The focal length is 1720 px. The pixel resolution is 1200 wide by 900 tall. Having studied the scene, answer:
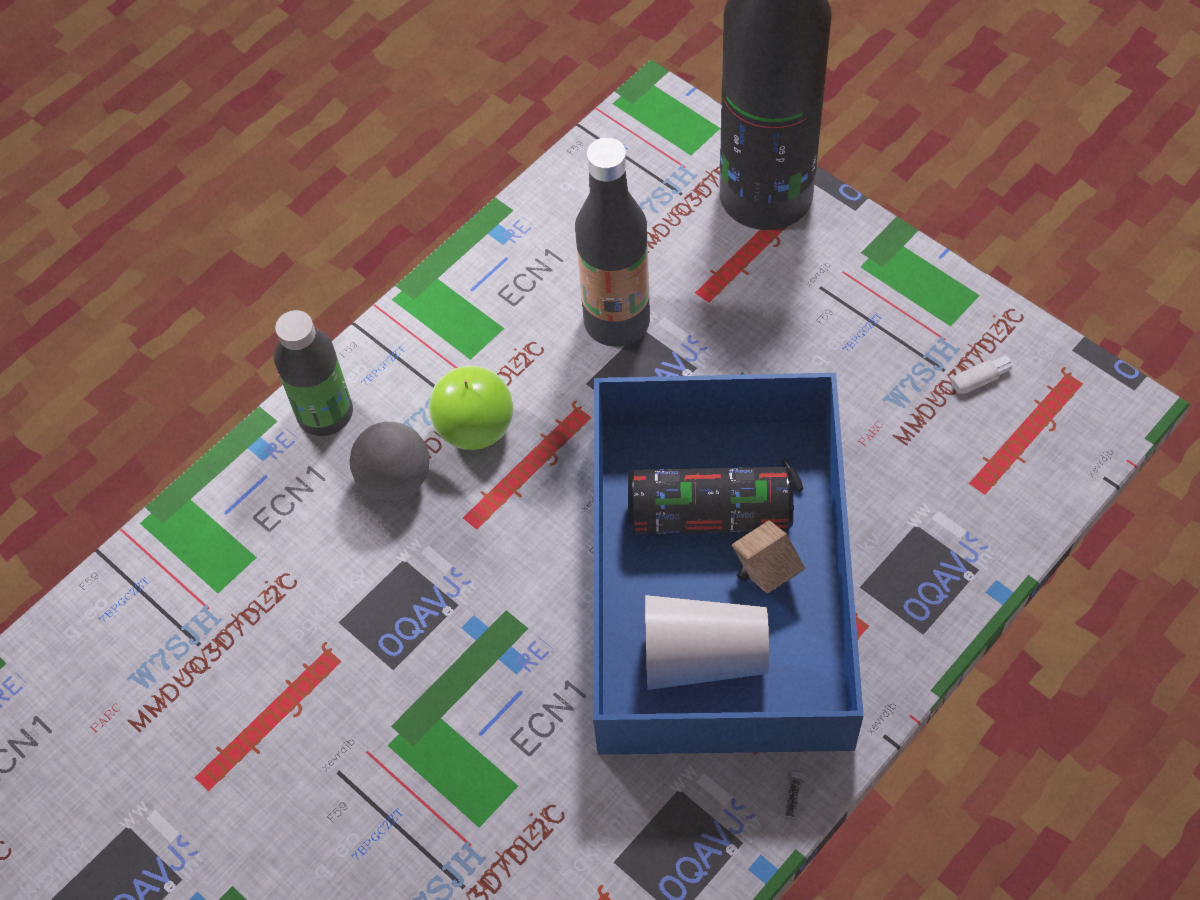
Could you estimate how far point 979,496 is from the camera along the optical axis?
1.437m

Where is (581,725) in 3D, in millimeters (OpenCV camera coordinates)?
(-15, 217, 1352)

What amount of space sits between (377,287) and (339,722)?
4.762ft

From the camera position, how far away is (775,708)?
53.11 inches

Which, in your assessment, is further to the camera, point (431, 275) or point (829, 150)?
point (829, 150)

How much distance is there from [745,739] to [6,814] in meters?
0.578

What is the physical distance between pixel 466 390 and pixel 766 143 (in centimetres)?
33.6

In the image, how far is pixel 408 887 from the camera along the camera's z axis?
129.4cm

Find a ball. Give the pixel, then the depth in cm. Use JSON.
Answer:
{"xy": [389, 461], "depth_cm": 140.8}

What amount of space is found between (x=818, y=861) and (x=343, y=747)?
3.463 ft

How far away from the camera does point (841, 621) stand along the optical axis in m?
1.374

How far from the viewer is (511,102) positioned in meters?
2.905

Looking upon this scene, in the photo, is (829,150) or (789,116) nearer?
(789,116)

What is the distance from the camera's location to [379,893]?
129.3 centimetres

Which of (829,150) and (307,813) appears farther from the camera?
(829,150)

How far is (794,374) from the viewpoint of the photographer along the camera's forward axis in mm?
1417

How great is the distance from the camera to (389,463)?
4.619 ft

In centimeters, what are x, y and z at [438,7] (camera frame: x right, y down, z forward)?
(-28.4, -77.9, 302.1)
